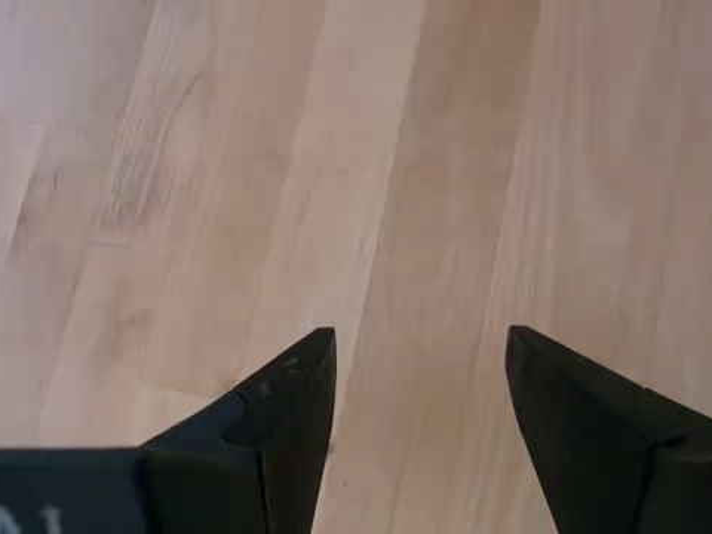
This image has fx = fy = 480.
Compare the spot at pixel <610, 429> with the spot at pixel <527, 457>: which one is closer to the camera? The spot at pixel <610, 429>.
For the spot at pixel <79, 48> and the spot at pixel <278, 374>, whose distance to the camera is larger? The spot at pixel <79, 48>.
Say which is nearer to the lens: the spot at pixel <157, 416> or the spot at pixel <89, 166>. The spot at pixel <157, 416>.
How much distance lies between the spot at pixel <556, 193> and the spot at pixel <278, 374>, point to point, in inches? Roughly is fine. Approximately 5 inches.
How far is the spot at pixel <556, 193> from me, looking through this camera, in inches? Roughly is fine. Approximately 7 inches.
